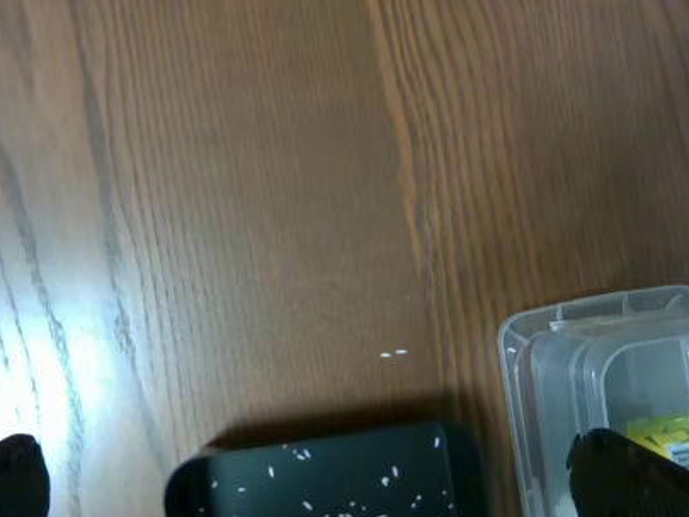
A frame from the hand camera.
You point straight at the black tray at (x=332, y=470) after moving 0.018 meters to the right and 0.205 meters down.
